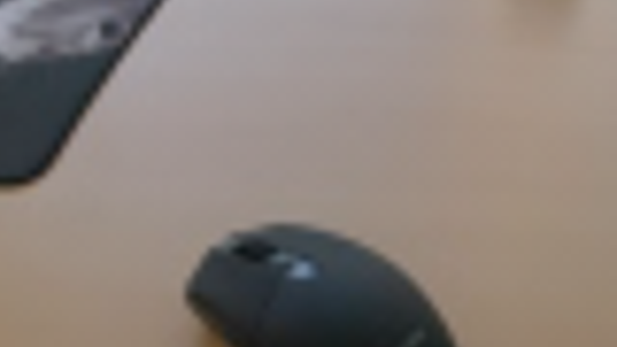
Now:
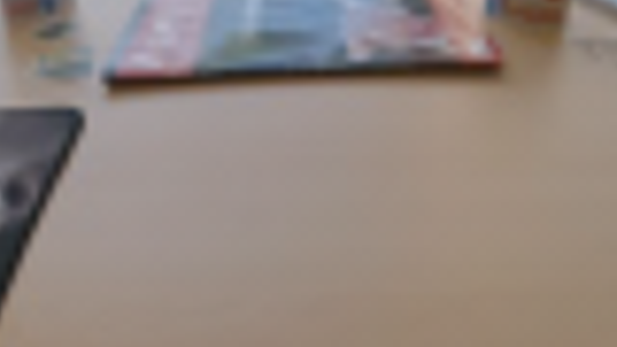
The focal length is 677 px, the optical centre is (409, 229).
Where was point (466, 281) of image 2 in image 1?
[470, 109]
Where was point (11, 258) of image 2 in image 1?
[103, 69]
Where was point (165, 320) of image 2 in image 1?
[227, 112]
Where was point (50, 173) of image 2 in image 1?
[139, 18]
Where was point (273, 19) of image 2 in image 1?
out of view
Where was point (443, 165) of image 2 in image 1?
[464, 36]
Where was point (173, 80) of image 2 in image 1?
out of view
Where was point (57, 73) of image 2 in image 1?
out of view
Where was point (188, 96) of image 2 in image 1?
out of view
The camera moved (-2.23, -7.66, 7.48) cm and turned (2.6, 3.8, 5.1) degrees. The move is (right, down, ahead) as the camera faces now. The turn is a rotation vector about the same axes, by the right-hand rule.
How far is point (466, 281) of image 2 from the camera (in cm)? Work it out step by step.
Same point in image 1: (470, 109)
Lens distortion: small
Corrected for the turn = (470, 109) rotated by (-2.6, -3.8, -5.1) degrees = (415, 138)
Parallax in y = 138 - 281 = -143 px
Pixels from centre = 138 - 229 = -91 px
Depth = (focal length * move down - pixels from centre * move ahead) / parallax = (677 * (-7.66) - (-91) * 7.48) / (-143) = (-5185.82 - (-680.68)) / (-143) = -4505.14 / (-143) = 31.5 cm
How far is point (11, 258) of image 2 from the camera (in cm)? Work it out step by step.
Same point in image 1: (103, 69)
Lens distortion: too large to triangulate
Depth: about 29.2 cm
